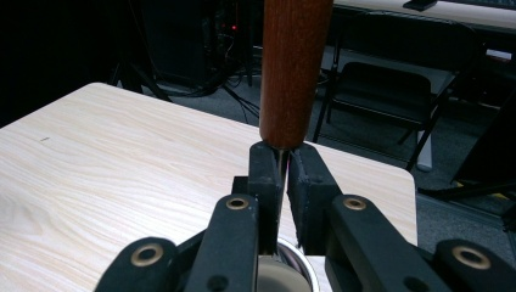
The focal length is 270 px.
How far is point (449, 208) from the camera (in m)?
1.167
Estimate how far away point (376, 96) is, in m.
1.088
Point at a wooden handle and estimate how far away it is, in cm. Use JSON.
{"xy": [296, 21], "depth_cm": 6.9}
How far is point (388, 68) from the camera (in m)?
1.274
